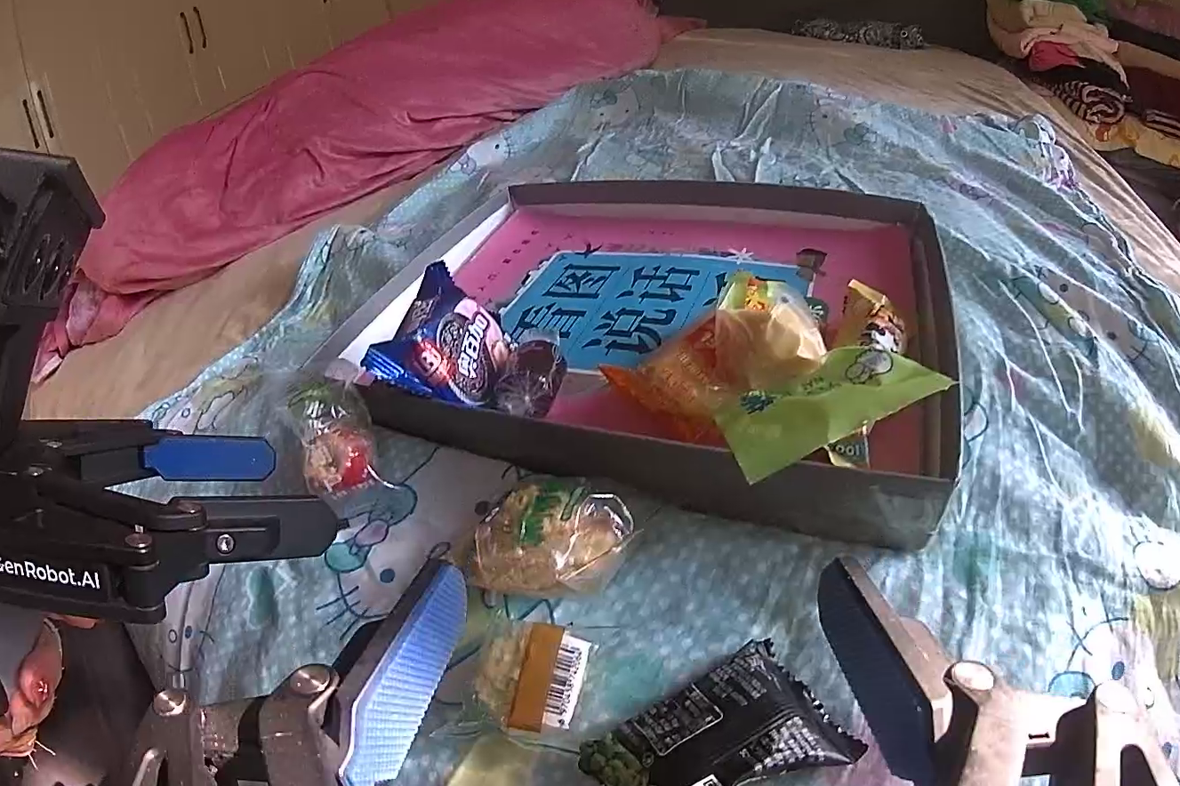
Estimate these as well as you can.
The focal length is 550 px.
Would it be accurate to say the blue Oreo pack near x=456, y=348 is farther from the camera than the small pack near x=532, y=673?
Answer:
yes
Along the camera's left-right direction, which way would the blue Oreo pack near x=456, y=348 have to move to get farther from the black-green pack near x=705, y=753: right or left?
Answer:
left
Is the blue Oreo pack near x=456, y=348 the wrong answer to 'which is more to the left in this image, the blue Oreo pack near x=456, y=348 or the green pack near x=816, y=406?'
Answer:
no
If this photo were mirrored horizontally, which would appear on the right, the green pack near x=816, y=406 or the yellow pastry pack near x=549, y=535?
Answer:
the yellow pastry pack
